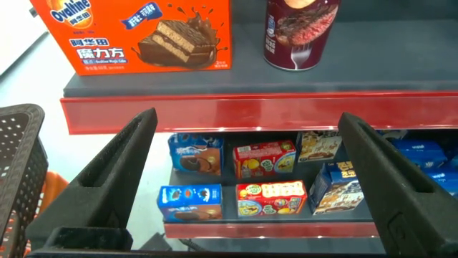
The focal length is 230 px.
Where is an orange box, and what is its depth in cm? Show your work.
Position in the image: (119, 36)
Edge pixels: (54, 37), (230, 37)
Span in the image = 230 - 54 = 176 px
Physical span ≈ 17.2 cm
Depth = focal length × physical span / span in the image = 230 × 17.2 / 176 = 22.5 cm
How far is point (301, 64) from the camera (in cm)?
24.5
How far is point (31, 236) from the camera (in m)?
0.06
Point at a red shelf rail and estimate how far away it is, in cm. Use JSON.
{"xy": [399, 110], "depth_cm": 23.3}
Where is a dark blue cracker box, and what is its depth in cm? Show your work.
Position in the image: (188, 203)
Edge pixels: (157, 204), (221, 202)
Span in the image = √((221 - 157)² + (204 - 202)²) = 64 px
Physical span ≈ 13.1 cm
Depth = focal length × physical span / span in the image = 230 × 13.1 / 64 = 47.1 cm
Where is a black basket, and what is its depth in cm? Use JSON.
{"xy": [23, 155], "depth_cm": 26.4}
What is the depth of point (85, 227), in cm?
6.5
